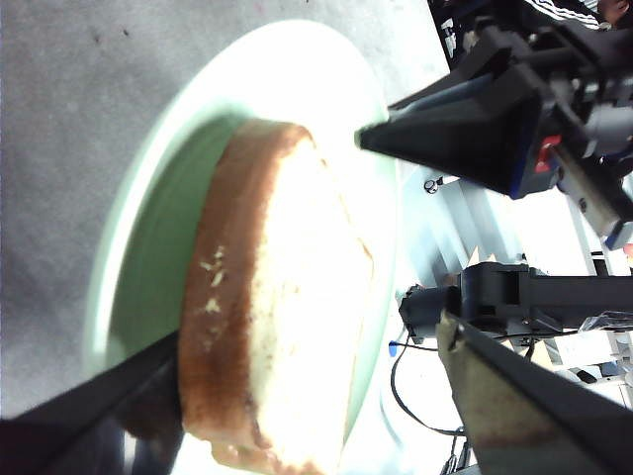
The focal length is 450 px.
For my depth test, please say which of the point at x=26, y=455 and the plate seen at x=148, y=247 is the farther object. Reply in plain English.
Between the plate seen at x=148, y=247 and the point at x=26, y=455, the one that lies farther from the camera is the plate seen at x=148, y=247.

